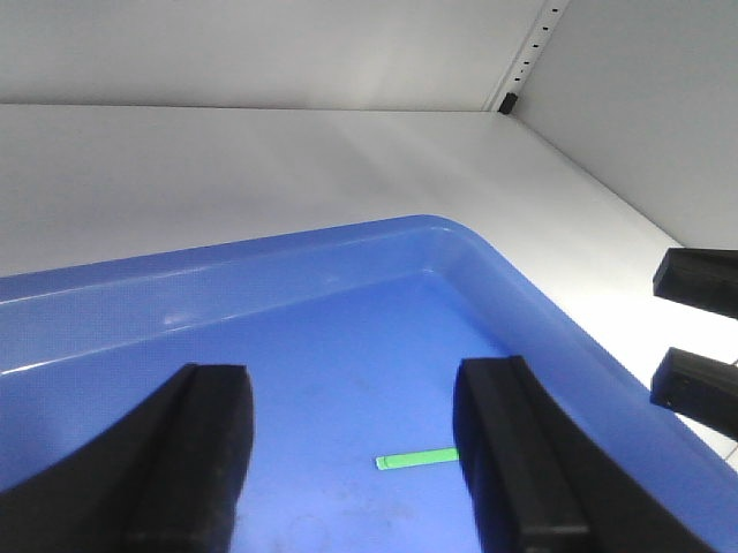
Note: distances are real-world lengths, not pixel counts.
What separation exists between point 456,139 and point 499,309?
25.8cm

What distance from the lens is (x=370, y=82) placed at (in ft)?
1.708

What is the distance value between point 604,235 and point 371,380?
1.033 ft

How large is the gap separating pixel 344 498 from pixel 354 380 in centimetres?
5.8

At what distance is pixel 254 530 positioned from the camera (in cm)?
20.3

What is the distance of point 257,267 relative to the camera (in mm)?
275

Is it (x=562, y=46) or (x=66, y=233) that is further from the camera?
(x=562, y=46)

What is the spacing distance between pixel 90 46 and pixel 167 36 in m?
0.050

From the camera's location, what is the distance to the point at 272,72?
45.2 cm

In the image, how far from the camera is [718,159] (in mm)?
506

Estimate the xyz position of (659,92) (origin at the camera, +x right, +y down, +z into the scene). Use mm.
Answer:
(282, -150, 536)

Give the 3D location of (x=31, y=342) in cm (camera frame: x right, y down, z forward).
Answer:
(-12.4, 3.4, 21.9)

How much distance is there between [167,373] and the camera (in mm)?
239

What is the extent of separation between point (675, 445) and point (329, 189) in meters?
0.251

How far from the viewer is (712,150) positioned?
0.509m

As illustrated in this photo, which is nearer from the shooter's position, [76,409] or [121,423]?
[121,423]

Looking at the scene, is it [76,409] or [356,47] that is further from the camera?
[356,47]

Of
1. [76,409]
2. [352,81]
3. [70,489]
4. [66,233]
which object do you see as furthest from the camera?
[352,81]

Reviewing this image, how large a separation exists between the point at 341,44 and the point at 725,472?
390mm

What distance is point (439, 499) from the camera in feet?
0.776

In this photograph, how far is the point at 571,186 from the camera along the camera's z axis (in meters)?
0.558

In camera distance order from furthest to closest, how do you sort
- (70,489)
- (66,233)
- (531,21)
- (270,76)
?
(531,21) > (270,76) > (66,233) > (70,489)

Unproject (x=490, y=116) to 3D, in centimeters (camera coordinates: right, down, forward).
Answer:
(14.8, -15.0, 63.2)
